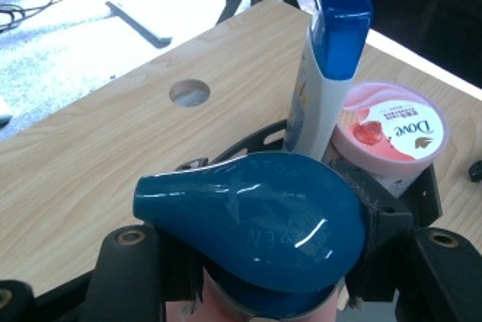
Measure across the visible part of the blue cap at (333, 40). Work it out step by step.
True span ≈ 3.2 cm
Edge pixels: (312, 40), (364, 40)
Span in pixels = 364 - 312 = 52 px
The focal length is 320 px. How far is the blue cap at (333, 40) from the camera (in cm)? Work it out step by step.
Depth = focal length · true span / span in pixels = 320 · 3.2 / 52 = 19.7 cm
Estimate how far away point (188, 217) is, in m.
0.075
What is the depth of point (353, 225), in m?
0.076
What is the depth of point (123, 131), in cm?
35.1
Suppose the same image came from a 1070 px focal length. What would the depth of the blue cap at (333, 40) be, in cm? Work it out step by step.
Depth = focal length · true span / span in pixels = 1070 · 3.2 / 52 = 65.8 cm
